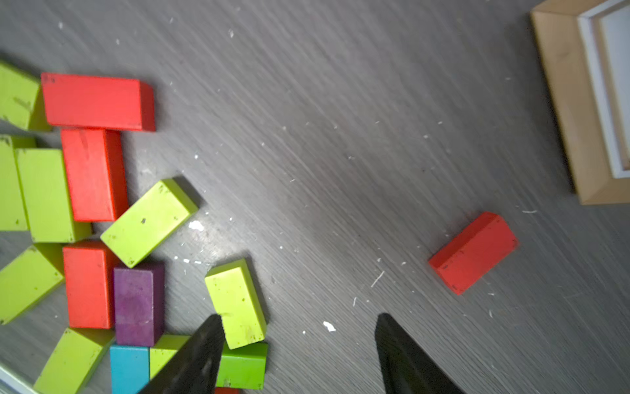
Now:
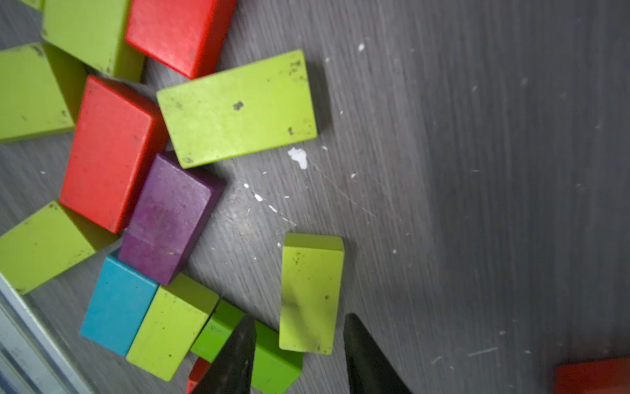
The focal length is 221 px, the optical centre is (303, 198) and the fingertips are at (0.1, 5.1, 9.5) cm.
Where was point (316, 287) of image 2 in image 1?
[234, 295]
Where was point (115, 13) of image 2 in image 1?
[65, 211]
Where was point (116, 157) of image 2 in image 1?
[92, 282]
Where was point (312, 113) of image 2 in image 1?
[186, 201]
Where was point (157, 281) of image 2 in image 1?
[146, 345]
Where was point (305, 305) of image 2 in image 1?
[232, 311]
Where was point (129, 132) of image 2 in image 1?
[94, 264]
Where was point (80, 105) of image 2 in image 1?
[63, 265]
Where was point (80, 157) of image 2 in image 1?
[73, 293]
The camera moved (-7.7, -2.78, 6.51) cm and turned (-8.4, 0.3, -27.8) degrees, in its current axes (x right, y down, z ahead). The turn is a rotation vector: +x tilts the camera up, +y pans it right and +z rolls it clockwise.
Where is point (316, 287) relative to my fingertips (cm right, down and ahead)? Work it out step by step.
Same point in image 1: (234, 295)
Lens distortion: small
Corrected for the turn = (234, 295) rotated by (8.4, -0.3, 27.8) degrees = (207, 219)
Disparity in x = 207 - 316 = -109 px
Pixels from centre = 207 - 303 = -96 px
Depth = (focal length · move right - pixels from centre · move ahead) / disparity = (221 · (-7.7) - (-96) · 6.51) / (-109) = (-1701.7 - (-624.96)) / (-109) = -1076.74 / (-109) = 9.9 cm
Right of the camera ≈ 0.6 cm
Down from the camera ≈ 3.7 cm
From the fingertips = (right, down, depth) - fingertips = (0.6, 3.7, 9.9) - (0.1, 5.1, 9.5) = (0.5, -1.4, 0.4) cm
Would the fingertips close on that exact spot? maybe
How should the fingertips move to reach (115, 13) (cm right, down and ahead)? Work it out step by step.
Same point in image 1: (65, 211)
Lens distortion: small, but non-square pixels can throw off triangulation
Estimated depth ≈ 8.1 cm
Right of the camera ≈ -6.9 cm
Down from the camera ≈ -6.4 cm
From the fingertips = (right, down, depth) - fingertips = (-6.9, -6.4, 8.1) - (0.1, 5.1, 9.5) = (-7.0, -11.5, -1.4) cm
Would the fingertips close on that exact spot? no
